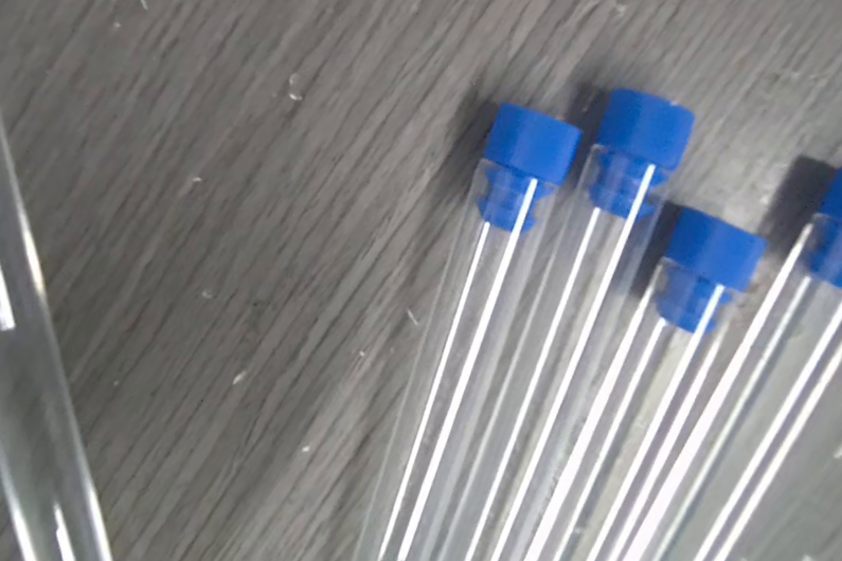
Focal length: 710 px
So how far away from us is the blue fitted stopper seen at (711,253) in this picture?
Relative to the camera, the blue fitted stopper seen at (711,253) sits at a depth of 13.2 cm.

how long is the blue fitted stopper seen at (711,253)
Along its longest axis, the blue fitted stopper seen at (711,253) measures 2.0 cm.

